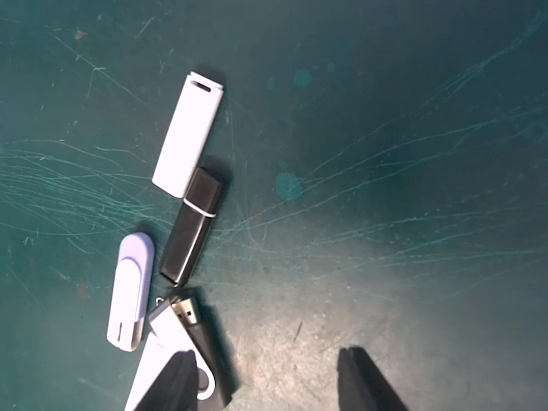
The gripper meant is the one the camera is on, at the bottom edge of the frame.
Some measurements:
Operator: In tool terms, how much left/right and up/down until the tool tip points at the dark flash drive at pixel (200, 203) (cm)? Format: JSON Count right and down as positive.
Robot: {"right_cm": -3.0, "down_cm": -0.4}
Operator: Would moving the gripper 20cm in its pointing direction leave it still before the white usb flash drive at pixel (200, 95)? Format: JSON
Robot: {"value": false}
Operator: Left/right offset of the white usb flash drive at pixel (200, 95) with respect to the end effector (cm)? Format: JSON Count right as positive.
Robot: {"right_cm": -3.0}
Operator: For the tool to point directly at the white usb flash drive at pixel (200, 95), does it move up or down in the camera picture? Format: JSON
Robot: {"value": "up"}
